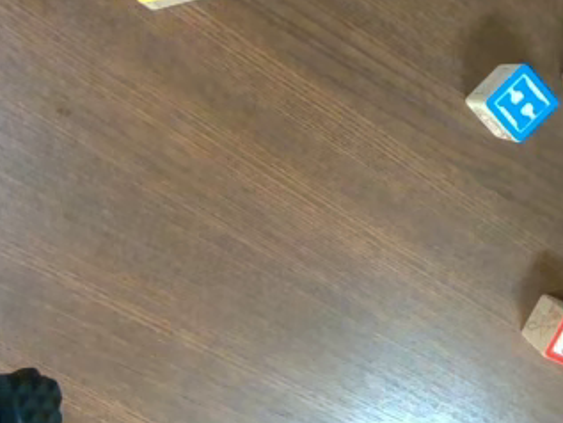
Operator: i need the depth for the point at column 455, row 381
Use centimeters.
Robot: 35.3 centimeters
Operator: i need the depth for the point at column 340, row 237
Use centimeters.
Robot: 33.0 centimeters
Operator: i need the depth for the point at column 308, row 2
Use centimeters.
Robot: 30.1 centimeters
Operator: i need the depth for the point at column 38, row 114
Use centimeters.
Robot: 31.0 centimeters
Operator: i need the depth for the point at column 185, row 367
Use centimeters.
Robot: 34.5 centimeters
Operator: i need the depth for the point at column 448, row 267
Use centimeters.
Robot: 33.7 centimeters
